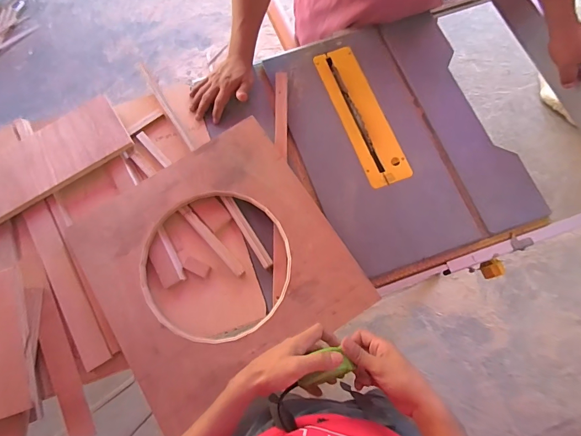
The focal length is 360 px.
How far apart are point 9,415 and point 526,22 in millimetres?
1318

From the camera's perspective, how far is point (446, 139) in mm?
790

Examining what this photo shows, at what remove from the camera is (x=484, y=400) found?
1.315 meters

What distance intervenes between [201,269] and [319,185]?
0.997 feet

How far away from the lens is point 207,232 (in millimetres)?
709

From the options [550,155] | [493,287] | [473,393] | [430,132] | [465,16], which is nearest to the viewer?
[430,132]

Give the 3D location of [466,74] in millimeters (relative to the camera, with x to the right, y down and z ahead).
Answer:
(925, -758, 1947)

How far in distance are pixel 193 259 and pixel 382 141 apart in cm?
47.5

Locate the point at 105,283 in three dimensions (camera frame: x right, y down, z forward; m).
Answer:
(-0.353, 0.125, 0.658)

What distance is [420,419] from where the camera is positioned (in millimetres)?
462

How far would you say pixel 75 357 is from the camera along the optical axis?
651 millimetres

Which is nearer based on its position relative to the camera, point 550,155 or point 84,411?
point 84,411

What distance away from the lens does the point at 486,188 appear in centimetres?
75.9

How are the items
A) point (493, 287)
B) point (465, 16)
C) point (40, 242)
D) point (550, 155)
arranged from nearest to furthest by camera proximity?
point (40, 242), point (493, 287), point (550, 155), point (465, 16)

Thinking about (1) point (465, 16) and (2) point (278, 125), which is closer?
(2) point (278, 125)

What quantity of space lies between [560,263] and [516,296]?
0.252 m

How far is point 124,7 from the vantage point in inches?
77.68

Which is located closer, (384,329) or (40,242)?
(40,242)

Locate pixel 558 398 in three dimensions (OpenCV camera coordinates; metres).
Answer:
(0.949, 0.644, 1.315)

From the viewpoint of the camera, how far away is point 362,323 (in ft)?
4.848

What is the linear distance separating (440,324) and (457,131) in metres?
0.940

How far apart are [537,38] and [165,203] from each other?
35.48 inches

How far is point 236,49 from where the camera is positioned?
79.1 centimetres
